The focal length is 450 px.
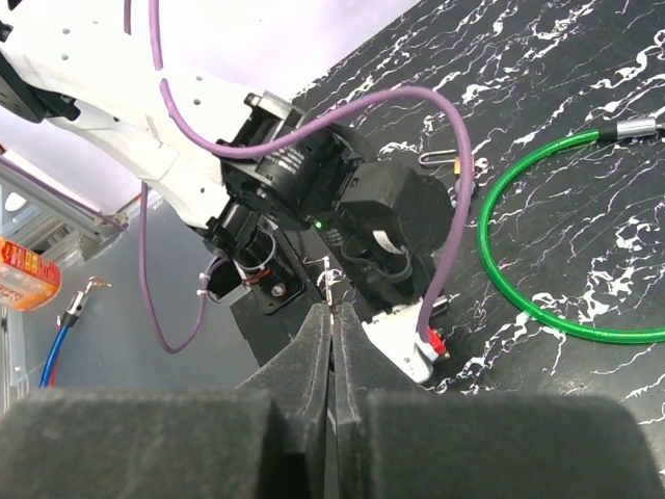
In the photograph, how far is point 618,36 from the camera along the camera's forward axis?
24.37 inches

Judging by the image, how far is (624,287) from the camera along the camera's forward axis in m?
0.47

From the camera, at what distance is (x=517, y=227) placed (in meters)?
0.55

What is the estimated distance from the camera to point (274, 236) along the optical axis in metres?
0.69

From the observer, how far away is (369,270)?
388 mm

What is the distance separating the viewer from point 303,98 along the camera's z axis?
822 millimetres

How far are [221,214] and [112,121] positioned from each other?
0.531 feet

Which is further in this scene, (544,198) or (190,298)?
(190,298)

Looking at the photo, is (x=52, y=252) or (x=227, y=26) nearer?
(x=227, y=26)

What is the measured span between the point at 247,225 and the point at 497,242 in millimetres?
311

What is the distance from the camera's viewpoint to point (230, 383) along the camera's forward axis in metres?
0.60

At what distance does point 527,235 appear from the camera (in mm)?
536

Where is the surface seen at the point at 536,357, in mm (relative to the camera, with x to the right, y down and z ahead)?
(216, 114, 470)

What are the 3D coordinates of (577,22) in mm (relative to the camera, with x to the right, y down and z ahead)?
(364, -337, 661)

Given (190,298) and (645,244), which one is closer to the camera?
(645,244)

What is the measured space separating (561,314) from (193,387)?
18.74 inches

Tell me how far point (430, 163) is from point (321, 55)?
34.6 centimetres

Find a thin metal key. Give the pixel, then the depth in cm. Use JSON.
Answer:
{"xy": [327, 281], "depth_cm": 61.2}
